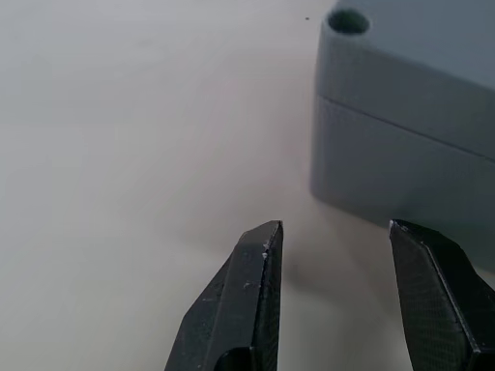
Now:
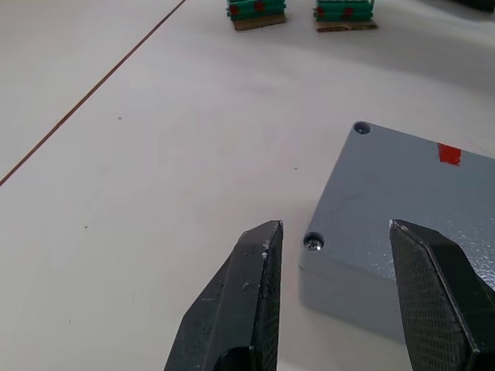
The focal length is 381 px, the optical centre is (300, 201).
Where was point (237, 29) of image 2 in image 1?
out of view
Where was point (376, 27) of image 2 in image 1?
out of view
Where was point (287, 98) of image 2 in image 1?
out of view
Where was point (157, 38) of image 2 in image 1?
out of view
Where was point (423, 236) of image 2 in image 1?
on the gripper
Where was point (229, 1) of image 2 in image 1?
out of view
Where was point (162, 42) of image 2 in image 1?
out of view
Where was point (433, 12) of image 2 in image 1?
out of view
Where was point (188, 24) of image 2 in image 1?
out of view
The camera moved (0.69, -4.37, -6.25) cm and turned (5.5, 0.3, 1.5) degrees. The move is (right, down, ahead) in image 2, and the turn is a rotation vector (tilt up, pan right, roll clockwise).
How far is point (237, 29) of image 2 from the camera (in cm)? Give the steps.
Same point in image 1: out of view, so can't triangulate
Depth ~ 30.1 cm
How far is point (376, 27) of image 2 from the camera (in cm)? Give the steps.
Same point in image 1: out of view, so can't triangulate
Depth ~ 31.7 cm
